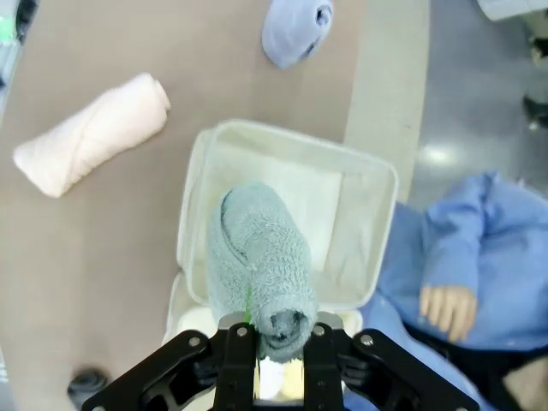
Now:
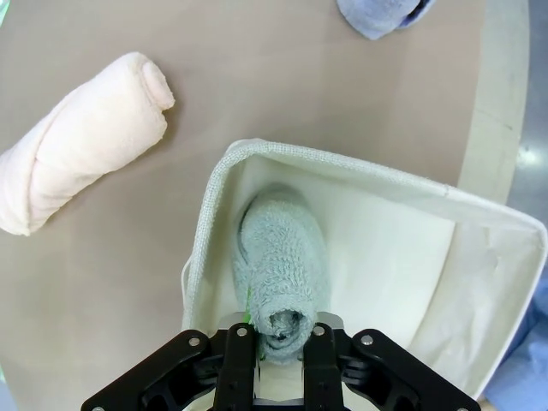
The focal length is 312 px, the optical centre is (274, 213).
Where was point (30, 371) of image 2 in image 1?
[30, 334]
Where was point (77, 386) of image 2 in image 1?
[76, 338]
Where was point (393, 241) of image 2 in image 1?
[301, 190]
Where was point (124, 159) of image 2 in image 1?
[142, 138]
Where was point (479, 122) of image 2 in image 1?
[379, 122]
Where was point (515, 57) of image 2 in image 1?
[413, 65]
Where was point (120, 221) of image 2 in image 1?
[125, 185]
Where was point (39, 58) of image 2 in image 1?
[62, 71]
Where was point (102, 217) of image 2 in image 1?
[111, 184]
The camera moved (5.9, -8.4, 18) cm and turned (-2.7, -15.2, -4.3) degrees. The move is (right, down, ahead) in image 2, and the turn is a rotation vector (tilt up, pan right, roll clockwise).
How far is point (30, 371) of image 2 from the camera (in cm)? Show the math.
Same point in image 1: (30, 334)
Lens distortion: too large to triangulate
Depth ≈ 33.6 cm
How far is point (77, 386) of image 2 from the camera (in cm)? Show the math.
Same point in image 1: (76, 338)
Lens distortion: too large to triangulate
Depth ≈ 34.5 cm
